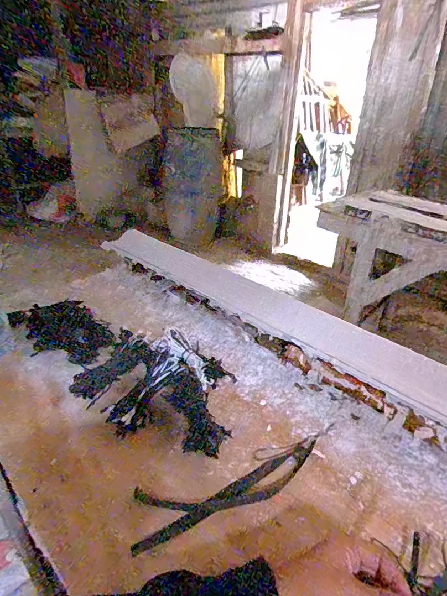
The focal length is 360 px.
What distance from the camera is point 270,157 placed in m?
2.587

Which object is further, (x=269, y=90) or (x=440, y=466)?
(x=269, y=90)

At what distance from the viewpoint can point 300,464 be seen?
48.9cm

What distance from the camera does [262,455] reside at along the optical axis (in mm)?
496

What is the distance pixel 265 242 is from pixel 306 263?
0.356 metres

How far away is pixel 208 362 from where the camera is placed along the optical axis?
59.1 cm

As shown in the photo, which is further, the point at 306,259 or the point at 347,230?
the point at 306,259

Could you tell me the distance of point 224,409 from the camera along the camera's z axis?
0.554 metres

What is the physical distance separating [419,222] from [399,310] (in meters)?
0.355

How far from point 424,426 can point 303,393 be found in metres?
0.177

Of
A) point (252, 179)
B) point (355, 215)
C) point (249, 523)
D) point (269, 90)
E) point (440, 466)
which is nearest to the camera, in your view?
point (249, 523)

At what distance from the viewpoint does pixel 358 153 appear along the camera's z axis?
2132 millimetres

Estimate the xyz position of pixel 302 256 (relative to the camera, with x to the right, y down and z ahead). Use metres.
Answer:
(0.616, -0.326, 2.813)

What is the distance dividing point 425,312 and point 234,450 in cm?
120.8

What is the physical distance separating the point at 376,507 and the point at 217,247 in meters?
2.494

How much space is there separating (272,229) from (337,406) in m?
2.314

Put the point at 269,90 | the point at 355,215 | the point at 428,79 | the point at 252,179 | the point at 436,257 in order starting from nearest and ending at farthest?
the point at 436,257
the point at 355,215
the point at 428,79
the point at 269,90
the point at 252,179

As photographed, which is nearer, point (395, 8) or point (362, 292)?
point (362, 292)

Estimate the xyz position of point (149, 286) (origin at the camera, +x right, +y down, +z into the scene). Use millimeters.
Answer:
(-179, -27, 872)

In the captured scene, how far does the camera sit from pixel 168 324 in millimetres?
756

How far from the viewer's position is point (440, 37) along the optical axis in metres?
1.553

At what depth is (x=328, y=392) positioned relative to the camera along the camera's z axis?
0.600 meters

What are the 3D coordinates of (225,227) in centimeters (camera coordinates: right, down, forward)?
(1.5, -55.8, 285.0)
